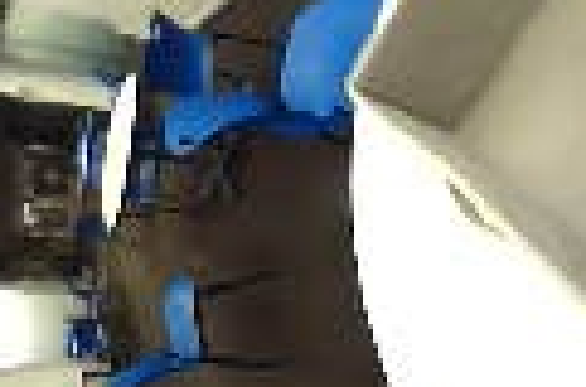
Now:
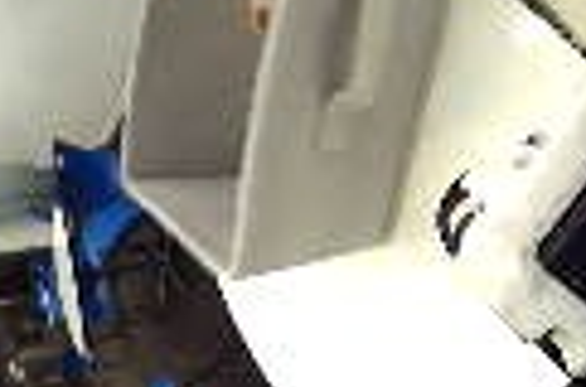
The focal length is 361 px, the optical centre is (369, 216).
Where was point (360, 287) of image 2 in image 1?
[564, 315]
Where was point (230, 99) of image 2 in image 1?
[484, 48]
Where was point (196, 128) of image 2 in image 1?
[442, 64]
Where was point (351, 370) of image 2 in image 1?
out of view
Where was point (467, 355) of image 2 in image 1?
out of view
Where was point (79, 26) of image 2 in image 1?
out of view
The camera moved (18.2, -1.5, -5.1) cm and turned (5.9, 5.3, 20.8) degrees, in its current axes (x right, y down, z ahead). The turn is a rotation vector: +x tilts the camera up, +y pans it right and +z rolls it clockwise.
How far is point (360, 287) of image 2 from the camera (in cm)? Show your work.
Same point in image 1: (564, 315)
Lens distortion: too large to triangulate
Depth by eye ≈ 35.4 cm
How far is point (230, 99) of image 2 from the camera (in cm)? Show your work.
Same point in image 1: (484, 48)
Lens distortion: too large to triangulate
Depth by eye ≈ 39.0 cm
